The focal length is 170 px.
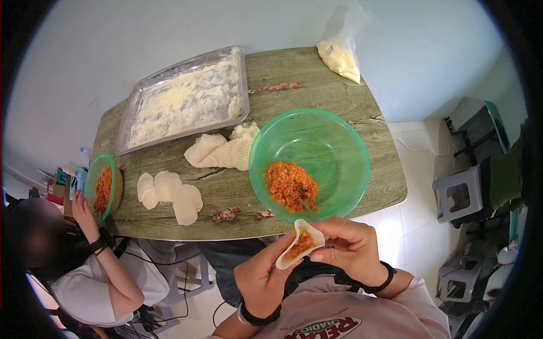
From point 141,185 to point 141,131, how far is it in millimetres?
209

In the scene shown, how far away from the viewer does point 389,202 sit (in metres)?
0.344

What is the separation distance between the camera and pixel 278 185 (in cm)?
34.3

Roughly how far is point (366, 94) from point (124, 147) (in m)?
0.817

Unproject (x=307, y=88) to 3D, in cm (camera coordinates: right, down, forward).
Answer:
(11.4, -21.5, 46.4)

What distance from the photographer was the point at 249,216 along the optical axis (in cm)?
36.9

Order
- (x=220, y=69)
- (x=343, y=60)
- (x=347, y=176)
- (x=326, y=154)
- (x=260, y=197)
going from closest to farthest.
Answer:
(x=260, y=197) → (x=347, y=176) → (x=326, y=154) → (x=343, y=60) → (x=220, y=69)

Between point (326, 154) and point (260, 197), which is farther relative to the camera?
point (326, 154)

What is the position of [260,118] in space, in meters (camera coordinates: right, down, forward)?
(-0.020, -0.115, 0.443)

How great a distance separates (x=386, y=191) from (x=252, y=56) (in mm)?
597

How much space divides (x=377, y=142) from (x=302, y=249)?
365mm

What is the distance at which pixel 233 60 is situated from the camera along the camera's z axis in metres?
0.530

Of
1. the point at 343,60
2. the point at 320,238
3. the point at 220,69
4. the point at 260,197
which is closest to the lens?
the point at 320,238

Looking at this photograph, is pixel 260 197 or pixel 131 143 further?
pixel 131 143

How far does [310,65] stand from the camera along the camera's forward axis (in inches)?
19.70

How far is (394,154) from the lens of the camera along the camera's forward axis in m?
0.382

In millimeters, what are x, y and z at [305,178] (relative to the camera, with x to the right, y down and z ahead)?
(77, 33, 350)

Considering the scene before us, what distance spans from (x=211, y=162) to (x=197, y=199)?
9.6 centimetres

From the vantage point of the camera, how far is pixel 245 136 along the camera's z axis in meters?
0.364

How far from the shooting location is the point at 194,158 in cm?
40.5

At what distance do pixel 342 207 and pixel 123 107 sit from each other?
901 millimetres

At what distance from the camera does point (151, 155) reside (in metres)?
0.447

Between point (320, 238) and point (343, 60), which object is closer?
point (320, 238)
